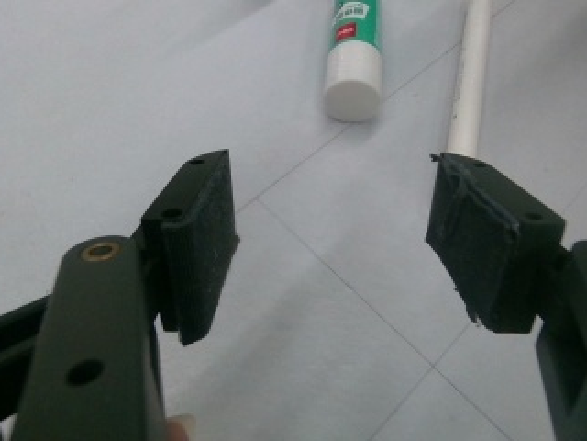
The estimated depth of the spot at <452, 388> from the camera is 12.6 centimeters.
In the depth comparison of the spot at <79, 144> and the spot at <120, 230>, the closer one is the spot at <120, 230>.
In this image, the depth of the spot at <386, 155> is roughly 17.5 centimeters.
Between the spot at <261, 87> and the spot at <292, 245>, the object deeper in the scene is the spot at <261, 87>.
